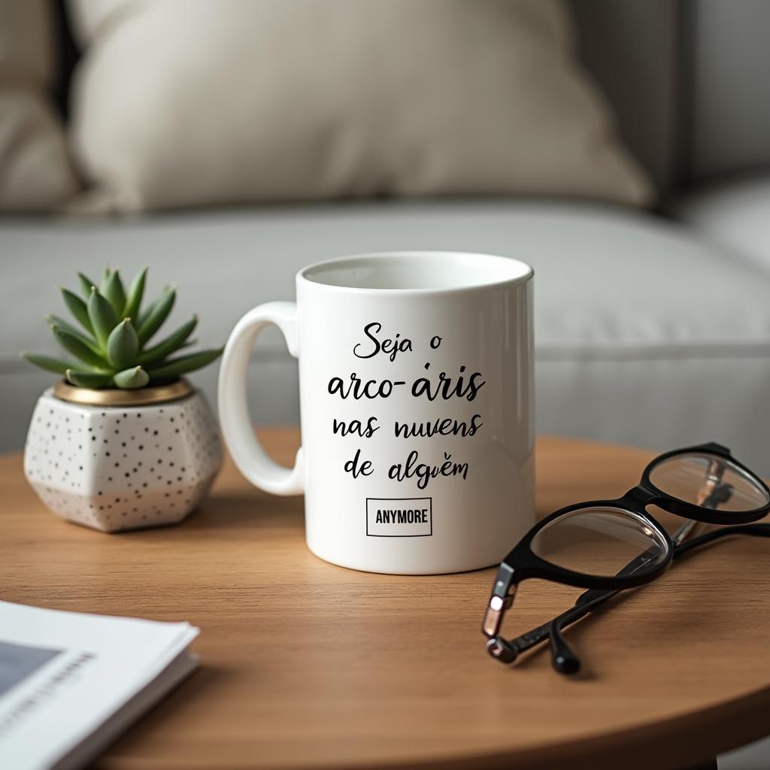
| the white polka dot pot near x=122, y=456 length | 0.072 m |
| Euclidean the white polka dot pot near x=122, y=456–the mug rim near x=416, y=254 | 0.130 m |
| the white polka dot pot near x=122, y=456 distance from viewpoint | 0.594 m |
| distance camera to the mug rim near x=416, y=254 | 0.597 m |
